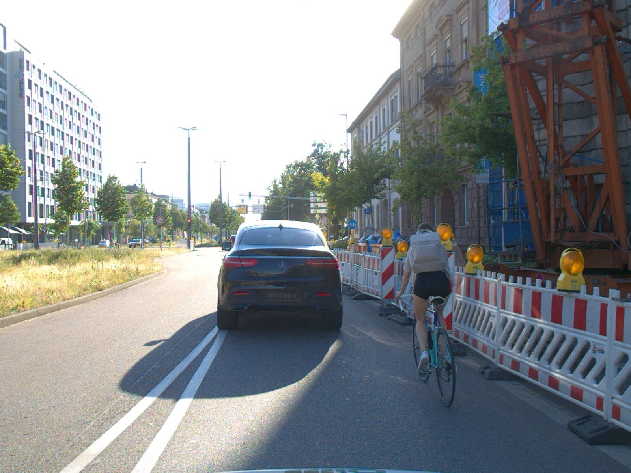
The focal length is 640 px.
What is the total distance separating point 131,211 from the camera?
44.0 m

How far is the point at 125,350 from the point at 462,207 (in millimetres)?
25442

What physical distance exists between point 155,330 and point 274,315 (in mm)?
2001

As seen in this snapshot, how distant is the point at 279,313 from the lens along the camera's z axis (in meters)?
9.52

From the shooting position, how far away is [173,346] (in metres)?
8.72

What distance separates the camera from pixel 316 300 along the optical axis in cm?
929

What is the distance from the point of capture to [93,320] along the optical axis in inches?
441

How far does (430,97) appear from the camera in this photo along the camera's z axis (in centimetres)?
3424

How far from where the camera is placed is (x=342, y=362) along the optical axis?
7.67 meters

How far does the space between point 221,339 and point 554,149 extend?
5625 millimetres

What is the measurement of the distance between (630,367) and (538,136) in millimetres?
5008

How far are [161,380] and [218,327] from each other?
375cm

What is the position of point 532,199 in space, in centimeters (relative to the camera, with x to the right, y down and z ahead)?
(317, -52, 940)

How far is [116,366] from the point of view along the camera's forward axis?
729 cm

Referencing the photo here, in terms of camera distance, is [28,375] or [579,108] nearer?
[28,375]

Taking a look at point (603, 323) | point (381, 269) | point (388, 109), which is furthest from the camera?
point (388, 109)

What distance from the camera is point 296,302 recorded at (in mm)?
9225

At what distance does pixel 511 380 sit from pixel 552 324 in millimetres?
1143

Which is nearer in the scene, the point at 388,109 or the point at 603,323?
the point at 603,323

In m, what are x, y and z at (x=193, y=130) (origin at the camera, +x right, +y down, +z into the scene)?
(-12.93, -10.68, 67.05)

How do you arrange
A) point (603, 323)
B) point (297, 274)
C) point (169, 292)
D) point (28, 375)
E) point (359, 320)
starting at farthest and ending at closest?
point (169, 292)
point (359, 320)
point (297, 274)
point (28, 375)
point (603, 323)

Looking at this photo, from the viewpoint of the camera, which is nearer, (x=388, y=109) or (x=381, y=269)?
(x=381, y=269)

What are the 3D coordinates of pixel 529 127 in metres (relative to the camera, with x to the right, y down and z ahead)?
(3.03, -1.48, 9.10)
